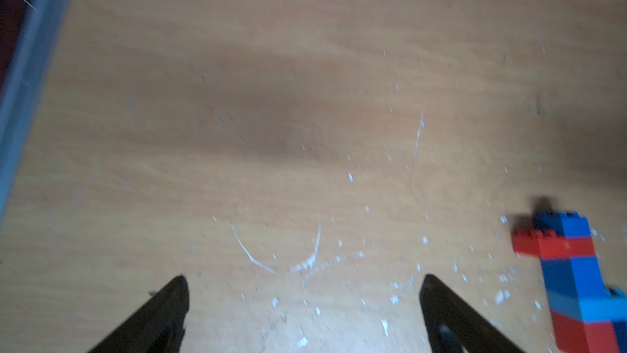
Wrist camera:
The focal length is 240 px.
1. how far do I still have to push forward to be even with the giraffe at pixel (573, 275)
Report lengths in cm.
10.0 cm
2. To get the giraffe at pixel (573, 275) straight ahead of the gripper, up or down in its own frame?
Down
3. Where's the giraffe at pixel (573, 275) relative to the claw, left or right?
Right
